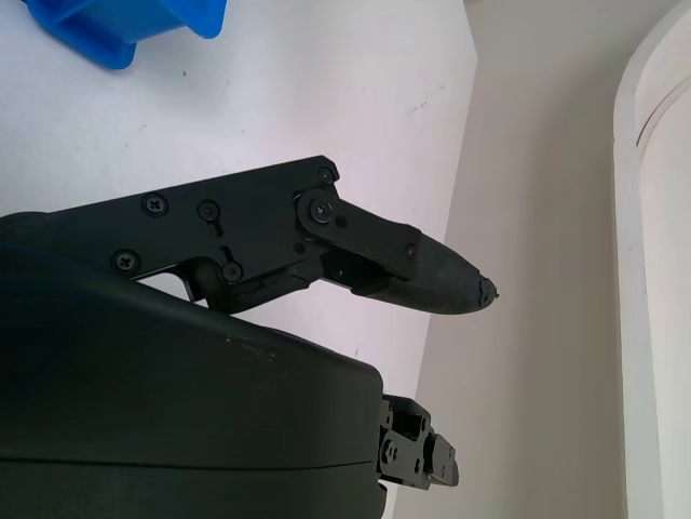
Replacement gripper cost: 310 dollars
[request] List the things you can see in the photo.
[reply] A black robotic hand with jointed fingers, a blue object, a white surface and a white curved-edged object are in view.
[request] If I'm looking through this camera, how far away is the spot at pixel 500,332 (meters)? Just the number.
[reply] 0.671
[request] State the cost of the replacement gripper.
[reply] 310 dollars
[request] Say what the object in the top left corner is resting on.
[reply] It is resting on a white surface.
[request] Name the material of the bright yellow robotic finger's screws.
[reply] The robotic finger is black, not yellow; its screws look like dark metal.
